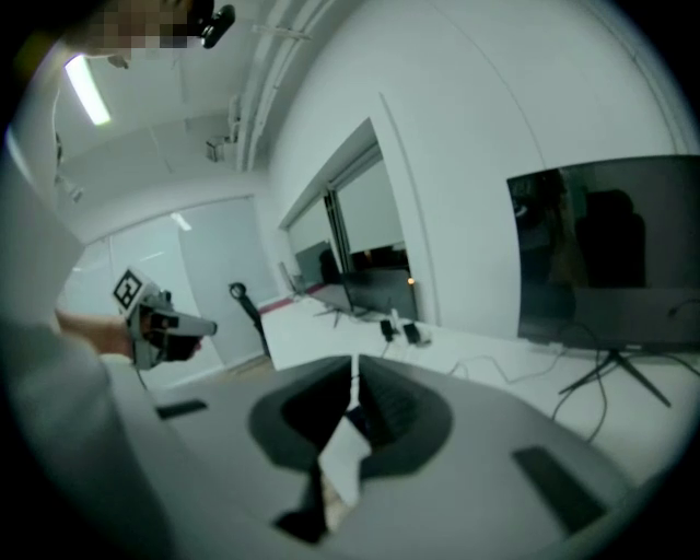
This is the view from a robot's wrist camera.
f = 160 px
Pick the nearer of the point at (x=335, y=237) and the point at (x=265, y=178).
the point at (x=335, y=237)
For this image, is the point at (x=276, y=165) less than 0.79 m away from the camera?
no
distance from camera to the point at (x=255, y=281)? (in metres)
approximately 2.30 m
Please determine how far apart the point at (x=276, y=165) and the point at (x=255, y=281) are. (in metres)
approximately 1.73 m
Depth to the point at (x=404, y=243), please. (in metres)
approximately 0.95 m
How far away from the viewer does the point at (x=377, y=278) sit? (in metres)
approximately 0.83 m
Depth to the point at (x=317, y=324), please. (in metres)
approximately 1.00 m
